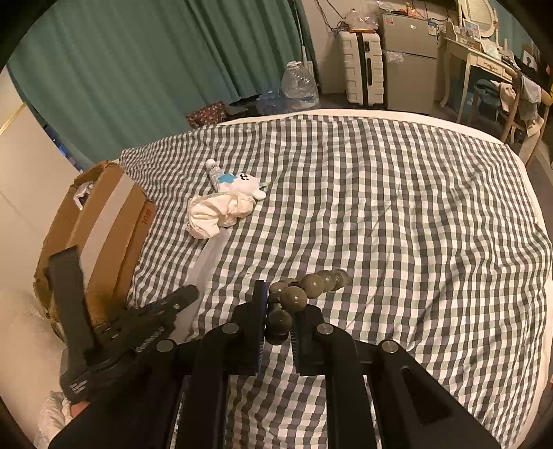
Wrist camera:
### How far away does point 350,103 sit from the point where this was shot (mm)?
1397 millimetres

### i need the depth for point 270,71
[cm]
165.5 centimetres

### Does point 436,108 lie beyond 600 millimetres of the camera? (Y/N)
Y

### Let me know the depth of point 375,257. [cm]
22.6 centimetres

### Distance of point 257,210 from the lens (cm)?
30.3 centimetres

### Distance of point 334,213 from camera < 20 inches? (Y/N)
Y

